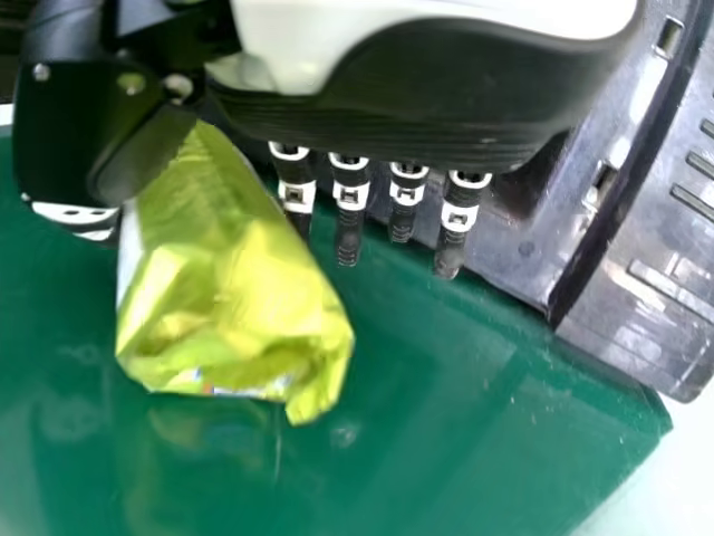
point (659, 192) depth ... 14.6 centimetres.
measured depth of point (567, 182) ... 18.2 centimetres.
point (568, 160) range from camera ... 18.1 centimetres.
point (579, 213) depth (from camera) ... 18.2 centimetres.
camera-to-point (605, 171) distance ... 17.4 centimetres.
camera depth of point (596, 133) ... 17.3 centimetres.
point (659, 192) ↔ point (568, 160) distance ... 4.8 centimetres.
